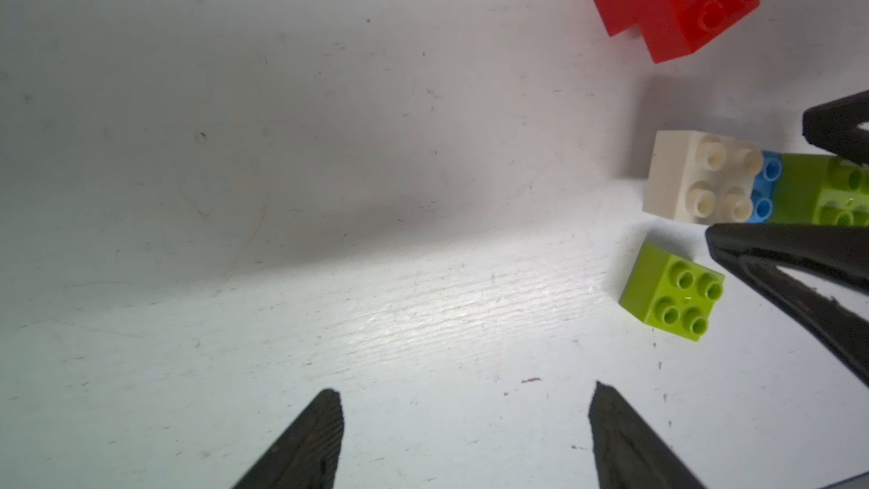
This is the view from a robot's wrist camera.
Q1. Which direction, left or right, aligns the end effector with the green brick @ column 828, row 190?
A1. right

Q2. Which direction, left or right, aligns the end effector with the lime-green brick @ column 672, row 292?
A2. right

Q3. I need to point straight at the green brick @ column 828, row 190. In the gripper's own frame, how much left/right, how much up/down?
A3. 14.3 cm right, then 2.6 cm up

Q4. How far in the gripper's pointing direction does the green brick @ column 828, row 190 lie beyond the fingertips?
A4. approximately 6.9 cm

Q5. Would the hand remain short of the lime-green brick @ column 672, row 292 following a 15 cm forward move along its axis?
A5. no

